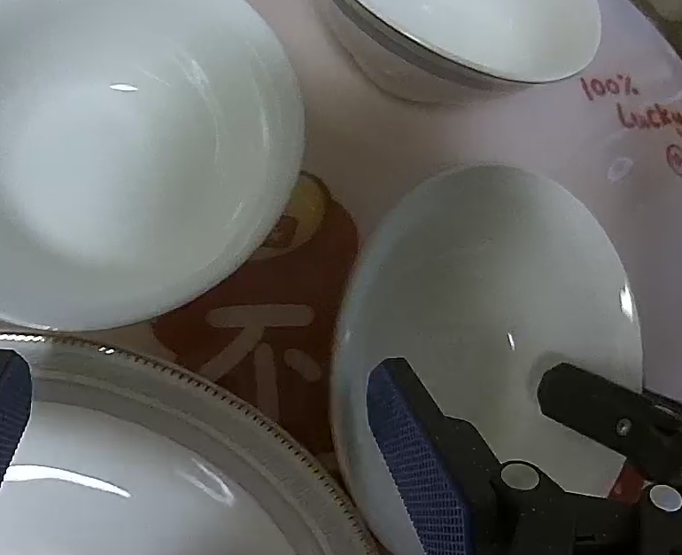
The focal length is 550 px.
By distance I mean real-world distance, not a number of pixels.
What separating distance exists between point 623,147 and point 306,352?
7.85 inches

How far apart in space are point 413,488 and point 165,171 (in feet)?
0.544

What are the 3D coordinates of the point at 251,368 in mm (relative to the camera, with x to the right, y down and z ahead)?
(-35, 37, 221)

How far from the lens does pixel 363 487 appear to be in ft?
0.522

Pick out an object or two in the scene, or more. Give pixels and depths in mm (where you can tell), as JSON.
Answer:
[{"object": "deep silver-banded bowl", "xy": [447, 7], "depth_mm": 265}, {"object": "wide white bowl", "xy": [97, 149], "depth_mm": 207}, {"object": "large silver-rimmed plate", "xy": [124, 539]}]

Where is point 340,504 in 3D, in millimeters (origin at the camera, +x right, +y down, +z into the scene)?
(3, 74, 173)

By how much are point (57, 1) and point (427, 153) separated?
0.586 ft

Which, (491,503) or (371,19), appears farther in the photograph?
(371,19)

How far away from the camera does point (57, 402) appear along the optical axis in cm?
16.9

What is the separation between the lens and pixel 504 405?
0.201m

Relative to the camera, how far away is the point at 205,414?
0.571 ft

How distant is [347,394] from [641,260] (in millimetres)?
184

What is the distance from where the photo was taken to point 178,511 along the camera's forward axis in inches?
7.00

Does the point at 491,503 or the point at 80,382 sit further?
the point at 80,382

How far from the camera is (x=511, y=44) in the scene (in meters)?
0.260

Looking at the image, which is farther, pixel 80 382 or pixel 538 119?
pixel 538 119

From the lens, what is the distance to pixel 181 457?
177mm

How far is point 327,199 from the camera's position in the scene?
0.805 feet
